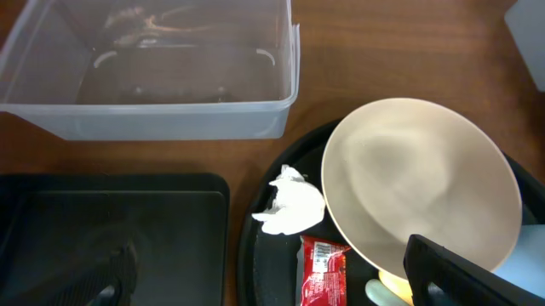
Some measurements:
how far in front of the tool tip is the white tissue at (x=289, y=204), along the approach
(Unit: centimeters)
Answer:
roughly 16.5 centimetres
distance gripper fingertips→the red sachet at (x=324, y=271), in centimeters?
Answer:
roughly 21.4 centimetres
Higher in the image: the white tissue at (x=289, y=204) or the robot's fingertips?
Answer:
the white tissue at (x=289, y=204)
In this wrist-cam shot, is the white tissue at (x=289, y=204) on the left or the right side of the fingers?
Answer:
right
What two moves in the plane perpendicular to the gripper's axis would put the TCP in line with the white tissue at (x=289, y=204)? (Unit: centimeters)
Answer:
right: 1.8 centimetres, down: 10.2 centimetres
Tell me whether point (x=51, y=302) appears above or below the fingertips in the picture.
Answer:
below
